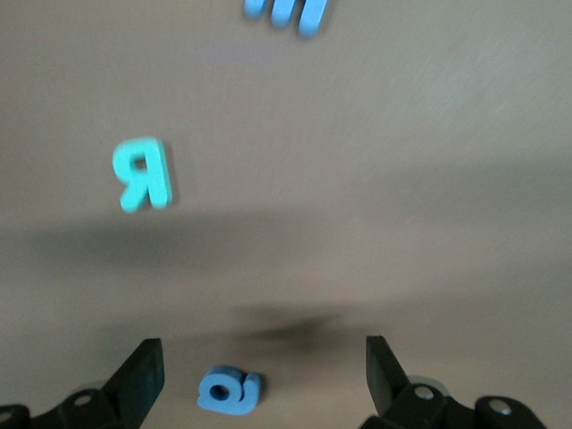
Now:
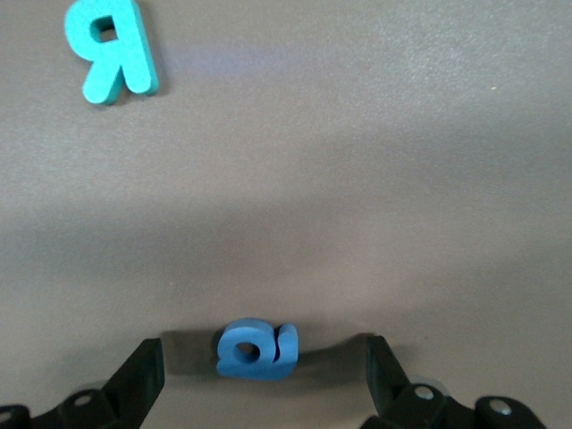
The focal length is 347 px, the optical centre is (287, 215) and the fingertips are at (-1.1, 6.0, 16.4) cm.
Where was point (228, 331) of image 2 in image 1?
[208, 376]
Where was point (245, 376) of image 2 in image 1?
[217, 410]
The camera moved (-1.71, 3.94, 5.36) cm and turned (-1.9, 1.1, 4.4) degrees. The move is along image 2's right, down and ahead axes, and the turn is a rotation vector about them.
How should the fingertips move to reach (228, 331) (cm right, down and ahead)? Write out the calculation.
Same point in image 1: (208, 376)
Lens distortion: small
With the camera's turn undone = (208, 376) rotated by (1.9, -1.1, -4.4) degrees = (214, 369)
Parallax in y = 369 - 331 = 38 px
Pixels from centre = 369 - 215 = 154 px
Depth = (focal length · move down - pixels from centre · move ahead) / parallax = (347 · 3.94 - 154 · 5.36) / 38 = (1367.18 - 825.44) / 38 = 541.74 / 38 = 14.3 cm
Right of the camera = (x - centre x) · depth / focal length = (228 - 287) · 14.3 / 347 = -2.4 cm
Down from the camera = (y - centre y) · depth / focal length = (331 - 215) · 14.3 / 347 = 4.8 cm
From the fingertips = (right, down, depth) - fingertips = (-2.4, 4.8, 14.3) - (-1.1, 6.0, 16.4) = (-1.3, -1.2, -2.1) cm
Between the fingers? maybe
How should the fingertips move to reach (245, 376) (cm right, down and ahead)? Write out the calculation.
Same point in image 1: (217, 410)
Lens distortion: small
With the camera's turn undone = (217, 410) rotated by (1.9, -1.1, -4.4) degrees = (226, 401)
Parallax in y = 401 - 376 = 25 px
Pixels from centre = 401 - 215 = 186 px
Depth = (focal length · move down - pixels from centre · move ahead) / parallax = (347 · 3.94 - 186 · 5.36) / 25 = (1367.18 - 996.96) / 25 = 370.22 / 25 = 14.8 cm
Right of the camera = (x - centre x) · depth / focal length = (245 - 287) · 14.8 / 347 = -1.8 cm
Down from the camera = (y - centre y) · depth / focal length = (376 - 215) · 14.8 / 347 = 6.9 cm
From the fingertips = (right, down, depth) - fingertips = (-1.8, 6.9, 14.8) - (-1.1, 6.0, 16.4) = (-0.7, 0.9, -1.6) cm
Between the fingers? yes
